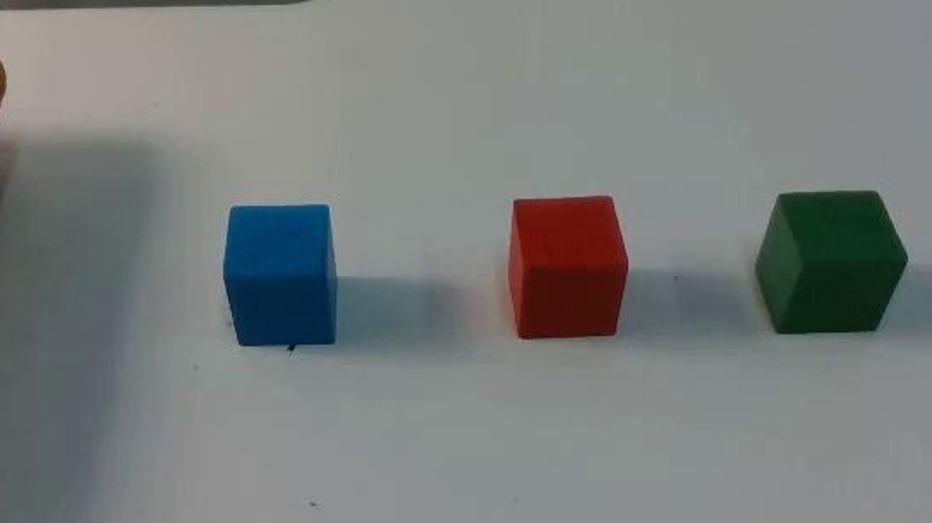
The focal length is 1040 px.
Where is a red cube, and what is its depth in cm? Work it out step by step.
Pixel: (567, 264)
Opposite edges: (564, 197), (571, 336)
Apparent span = sqrt((571 - 564)**2 + (336 - 197)**2) = 139 px
Real span ~ 6.9 cm
Distance from the camera = focal length * real span / apparent span = 1040 * 6.9 / 139 = 51.6 cm
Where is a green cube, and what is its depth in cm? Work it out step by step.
Pixel: (828, 261)
Opposite edges: (756, 262), (907, 262)
Apparent span = 907 - 756 = 151 px
Real span ~ 7.4 cm
Distance from the camera = focal length * real span / apparent span = 1040 * 7.4 / 151 = 51.0 cm
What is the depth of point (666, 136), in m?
0.627
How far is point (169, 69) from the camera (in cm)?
69.2
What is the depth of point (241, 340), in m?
0.527
